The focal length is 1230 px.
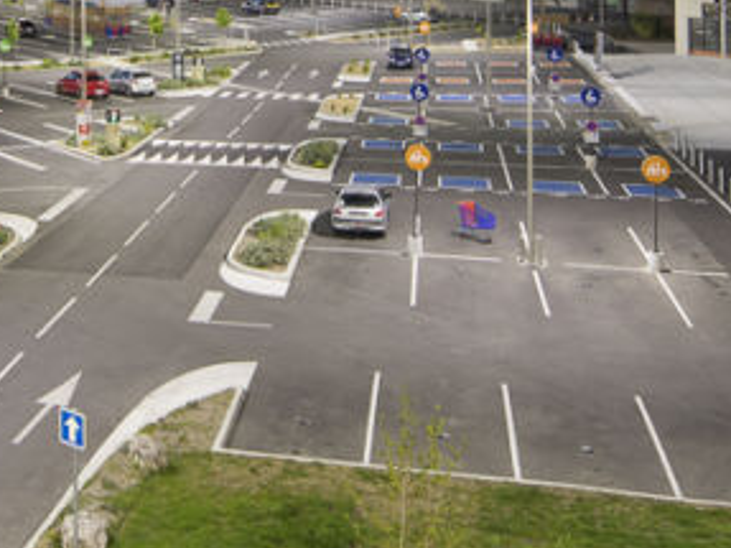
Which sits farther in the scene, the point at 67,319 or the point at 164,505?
the point at 67,319

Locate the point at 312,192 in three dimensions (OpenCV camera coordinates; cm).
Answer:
(-234, -331, 5004)

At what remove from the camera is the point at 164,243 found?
40.2 meters

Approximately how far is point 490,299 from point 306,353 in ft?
24.7

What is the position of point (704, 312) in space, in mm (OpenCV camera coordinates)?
(8850, 973, 35844)

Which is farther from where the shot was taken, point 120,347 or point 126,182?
point 126,182

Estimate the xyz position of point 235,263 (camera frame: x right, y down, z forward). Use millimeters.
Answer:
(-4091, -315, 37680)

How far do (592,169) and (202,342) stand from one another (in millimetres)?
30313

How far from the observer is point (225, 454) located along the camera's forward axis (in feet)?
79.5

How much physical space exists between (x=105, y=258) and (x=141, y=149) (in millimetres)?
20306

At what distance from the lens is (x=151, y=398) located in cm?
2666

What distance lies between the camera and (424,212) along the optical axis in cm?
4696

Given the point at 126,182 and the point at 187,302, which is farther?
the point at 126,182

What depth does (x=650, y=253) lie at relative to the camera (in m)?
42.1

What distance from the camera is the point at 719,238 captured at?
4474cm

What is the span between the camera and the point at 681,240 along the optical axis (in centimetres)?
4415

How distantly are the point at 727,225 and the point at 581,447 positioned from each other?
22.9 meters

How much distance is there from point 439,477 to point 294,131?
141ft

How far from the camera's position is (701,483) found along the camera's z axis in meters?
24.7

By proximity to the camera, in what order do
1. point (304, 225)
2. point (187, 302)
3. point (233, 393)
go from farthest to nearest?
point (304, 225) > point (187, 302) > point (233, 393)

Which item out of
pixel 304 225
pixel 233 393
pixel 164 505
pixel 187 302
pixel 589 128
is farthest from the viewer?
pixel 589 128

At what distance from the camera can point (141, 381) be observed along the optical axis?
27.8 meters

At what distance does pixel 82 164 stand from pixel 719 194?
26.2m
